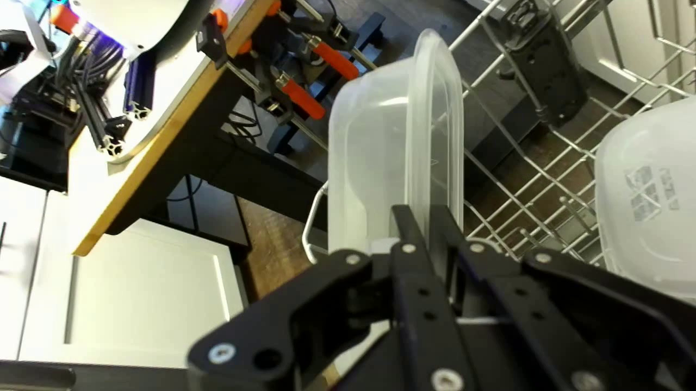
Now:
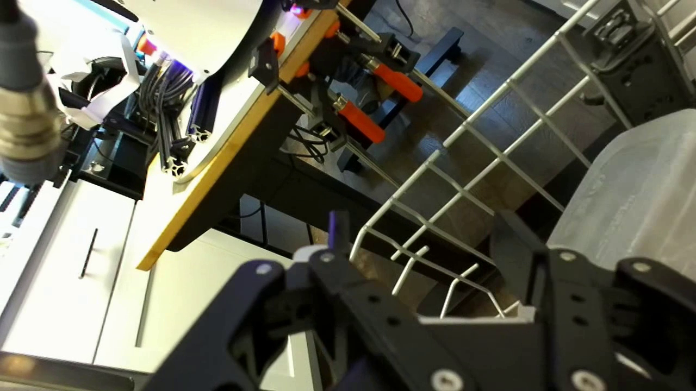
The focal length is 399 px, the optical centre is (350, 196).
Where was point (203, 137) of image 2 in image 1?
[142, 114]
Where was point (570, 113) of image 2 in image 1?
[482, 95]
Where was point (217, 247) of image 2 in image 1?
[146, 236]
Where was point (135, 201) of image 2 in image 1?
[46, 191]
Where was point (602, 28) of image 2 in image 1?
[513, 14]
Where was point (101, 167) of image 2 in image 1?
[3, 155]
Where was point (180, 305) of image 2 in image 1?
[110, 297]
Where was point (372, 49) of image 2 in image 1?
[315, 28]
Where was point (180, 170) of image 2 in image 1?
[118, 149]
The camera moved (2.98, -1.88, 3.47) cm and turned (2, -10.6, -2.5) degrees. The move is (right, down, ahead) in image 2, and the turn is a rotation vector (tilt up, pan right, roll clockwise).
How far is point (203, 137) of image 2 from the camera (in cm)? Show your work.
Match in image 1: (142, 114)
Lens distortion: small
Without the rotation = (142, 114) rotated by (-2, 10.6, 2.5) degrees = (233, 127)
Parallax in x = 233 - 203 = 30 px
Pixels from centre = 233 - 350 = -117 px
Depth = (focal length * move right - pixels from centre * move ahead) / parallax = (399 * 2.98 - (-117) * 3.47) / 30 = (1189.02 - (-405.99)) / 30 = 1595.01 / 30 = 53.2 cm
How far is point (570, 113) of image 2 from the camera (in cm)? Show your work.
Match in image 1: (482, 95)
Lens distortion: small
Without the rotation = (482, 95) rotated by (-2, 10.6, 2.5) degrees = (573, 110)
Parallax in x = 573 - 570 = 3 px, too small to triangulate
Depth: about 112.1 cm
